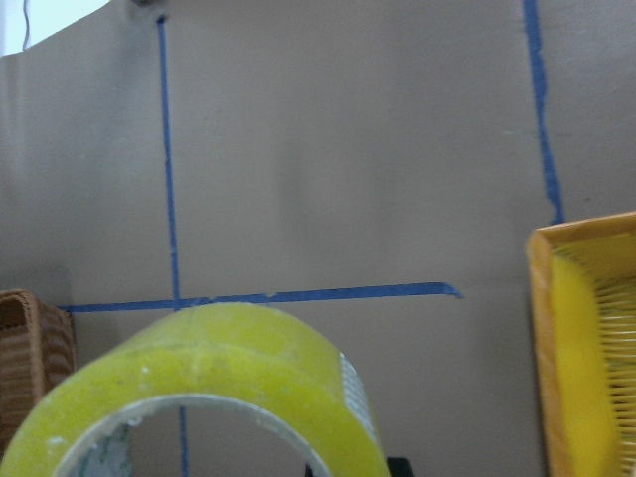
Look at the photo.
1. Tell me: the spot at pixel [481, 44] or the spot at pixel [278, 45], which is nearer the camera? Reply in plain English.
the spot at pixel [481, 44]
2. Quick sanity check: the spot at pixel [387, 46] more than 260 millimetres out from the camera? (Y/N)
Y
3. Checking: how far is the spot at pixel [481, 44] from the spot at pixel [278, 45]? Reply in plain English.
Just about 206 millimetres.
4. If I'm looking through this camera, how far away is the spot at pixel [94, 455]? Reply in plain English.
Maybe 107 millimetres.
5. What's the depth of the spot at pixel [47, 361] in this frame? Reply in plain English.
I'd estimate 560 millimetres.
